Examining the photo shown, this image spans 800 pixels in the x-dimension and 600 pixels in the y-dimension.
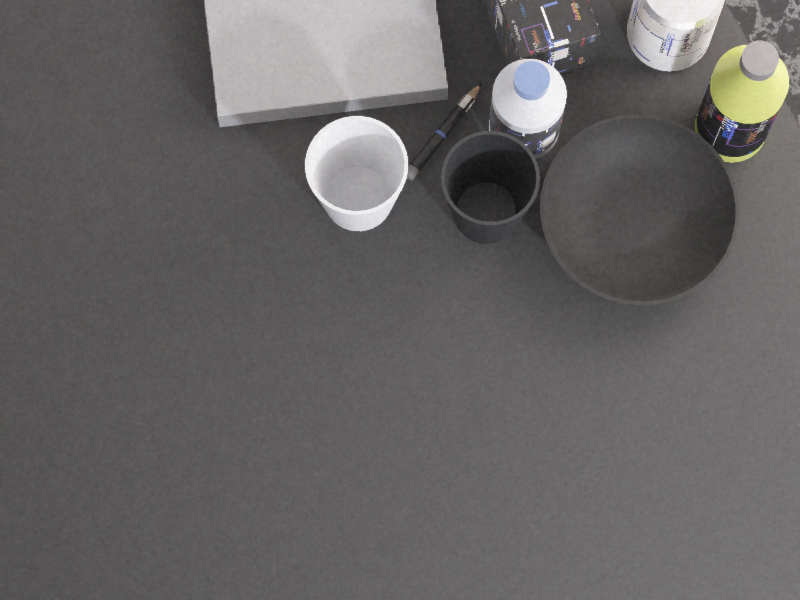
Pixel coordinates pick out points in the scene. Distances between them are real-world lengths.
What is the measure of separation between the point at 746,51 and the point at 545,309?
28.8cm

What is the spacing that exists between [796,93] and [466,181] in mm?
964

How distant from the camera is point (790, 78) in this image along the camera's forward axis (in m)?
2.900

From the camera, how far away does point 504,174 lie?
2.035 metres

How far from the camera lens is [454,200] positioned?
2035mm

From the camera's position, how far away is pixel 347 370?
2022 mm

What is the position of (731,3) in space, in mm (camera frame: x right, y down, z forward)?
(408, -365, 2924)

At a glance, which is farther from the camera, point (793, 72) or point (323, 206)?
point (793, 72)

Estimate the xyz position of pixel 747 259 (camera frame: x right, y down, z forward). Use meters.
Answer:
(0.299, -0.035, 2.047)

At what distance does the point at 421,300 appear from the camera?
2.038 m

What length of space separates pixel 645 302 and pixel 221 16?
17.54 inches

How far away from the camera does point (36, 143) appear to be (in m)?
2.072

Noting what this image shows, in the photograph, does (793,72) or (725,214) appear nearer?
(725,214)

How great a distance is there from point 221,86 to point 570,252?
334mm

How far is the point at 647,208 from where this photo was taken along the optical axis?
2054 mm

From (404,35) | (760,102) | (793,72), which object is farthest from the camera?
(793,72)

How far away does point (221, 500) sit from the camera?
199.4 cm
